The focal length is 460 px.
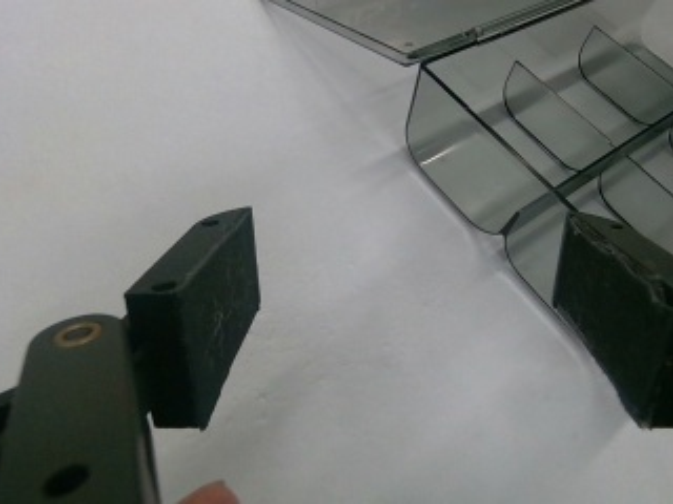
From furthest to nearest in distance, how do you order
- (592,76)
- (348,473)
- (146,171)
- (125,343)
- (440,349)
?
(592,76)
(146,171)
(440,349)
(348,473)
(125,343)

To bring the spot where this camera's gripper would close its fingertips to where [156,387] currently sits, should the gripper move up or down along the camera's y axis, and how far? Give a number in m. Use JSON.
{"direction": "down", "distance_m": 0.027}

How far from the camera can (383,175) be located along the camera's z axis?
190 mm

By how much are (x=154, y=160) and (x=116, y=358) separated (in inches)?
5.22

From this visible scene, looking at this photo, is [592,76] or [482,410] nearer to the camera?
[482,410]

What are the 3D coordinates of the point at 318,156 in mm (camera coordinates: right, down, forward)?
(-7, -40, 192)

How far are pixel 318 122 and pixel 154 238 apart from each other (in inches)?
3.29

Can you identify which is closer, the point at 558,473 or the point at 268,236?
the point at 558,473

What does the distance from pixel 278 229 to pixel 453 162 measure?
0.231ft

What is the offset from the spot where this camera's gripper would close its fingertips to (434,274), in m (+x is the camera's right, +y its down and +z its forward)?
(0.022, 0.013, 0.062)

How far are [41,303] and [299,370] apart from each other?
8.6 cm

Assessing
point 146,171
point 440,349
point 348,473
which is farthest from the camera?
point 146,171

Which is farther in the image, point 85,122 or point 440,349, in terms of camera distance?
point 85,122

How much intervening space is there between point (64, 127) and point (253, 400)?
5.31 inches

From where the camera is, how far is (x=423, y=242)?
0.574 feet

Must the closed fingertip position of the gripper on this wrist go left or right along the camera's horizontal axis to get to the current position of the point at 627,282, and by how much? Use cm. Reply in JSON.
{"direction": "right", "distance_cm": 3.7}

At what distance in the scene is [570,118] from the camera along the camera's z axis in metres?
0.21

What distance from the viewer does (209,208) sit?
6.93 inches

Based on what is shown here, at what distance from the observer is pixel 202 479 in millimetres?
132

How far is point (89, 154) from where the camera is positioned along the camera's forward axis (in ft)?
0.61

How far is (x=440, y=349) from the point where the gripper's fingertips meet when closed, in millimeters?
64

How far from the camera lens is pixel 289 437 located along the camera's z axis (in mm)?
138

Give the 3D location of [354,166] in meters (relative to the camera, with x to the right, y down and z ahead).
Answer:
(0.008, -0.036, 0.191)

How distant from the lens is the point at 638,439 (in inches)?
5.62

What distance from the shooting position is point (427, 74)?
156 millimetres

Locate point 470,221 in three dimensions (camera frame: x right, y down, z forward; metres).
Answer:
(0.054, -0.012, 0.180)

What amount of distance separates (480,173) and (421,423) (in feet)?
0.29
